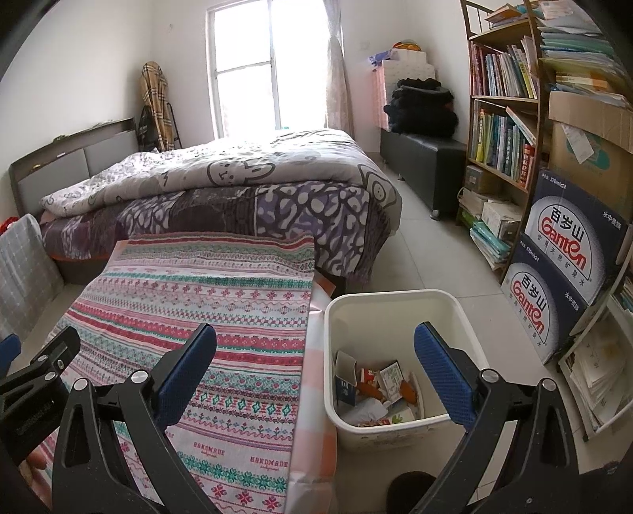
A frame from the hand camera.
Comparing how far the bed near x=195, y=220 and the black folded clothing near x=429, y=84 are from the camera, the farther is the black folded clothing.
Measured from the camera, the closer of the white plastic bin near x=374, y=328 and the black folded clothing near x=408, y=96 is the white plastic bin.
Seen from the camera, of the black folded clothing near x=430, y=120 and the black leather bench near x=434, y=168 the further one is the black folded clothing.
